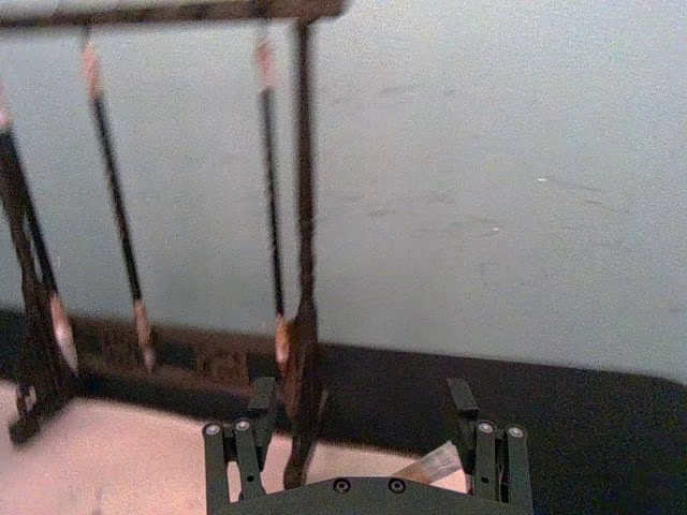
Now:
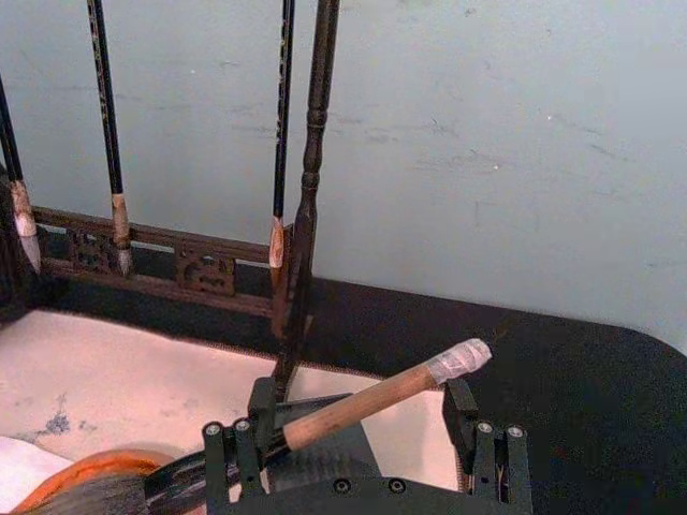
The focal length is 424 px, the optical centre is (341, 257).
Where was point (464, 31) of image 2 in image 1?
[448, 109]
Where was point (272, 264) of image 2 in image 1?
[279, 358]
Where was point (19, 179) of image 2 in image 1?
[55, 292]
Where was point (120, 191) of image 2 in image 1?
[140, 298]
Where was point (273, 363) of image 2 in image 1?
[289, 445]
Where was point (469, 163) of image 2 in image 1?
[469, 227]
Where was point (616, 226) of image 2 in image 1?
[627, 275]
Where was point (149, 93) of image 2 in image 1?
[167, 189]
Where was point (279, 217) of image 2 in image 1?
[282, 313]
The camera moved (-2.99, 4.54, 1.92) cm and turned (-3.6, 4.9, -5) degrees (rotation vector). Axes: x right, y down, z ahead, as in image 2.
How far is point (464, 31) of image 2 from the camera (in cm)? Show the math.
Same point in image 1: (448, 109)
Lens distortion: small
With the camera's turn undone = (448, 109) rotated by (3.6, -4.9, 5) degrees = (426, 90)
Disparity in y = 90 − 31 = 59 px
Pixels from centre = 90 − 257 = -167 px
Depth = (focal length × move down − pixels from centre × move ahead) ÷ disparity = (424 × 4.54 − (-167) × 1.92) ÷ 59 = (1924.96 − (-320.64)) ÷ 59 = 2245.6 ÷ 59 = 38.1 cm
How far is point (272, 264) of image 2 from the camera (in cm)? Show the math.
Same point in image 1: (279, 358)
Lens distortion: small
With the camera's turn undone = (279, 358) rotated by (3.6, -4.9, 5) degrees = (235, 324)
Disparity in y = 324 − 264 = 60 px
Pixels from centre = 324 − 257 = 67 px
Depth = (focal length × move down − pixels from centre × move ahead) ÷ disparity = (424 × 4.54 − 67 × 1.92) ÷ 60 = (1924.96 − 128.64) ÷ 60 = 1796.32 ÷ 60 = 29.9 cm
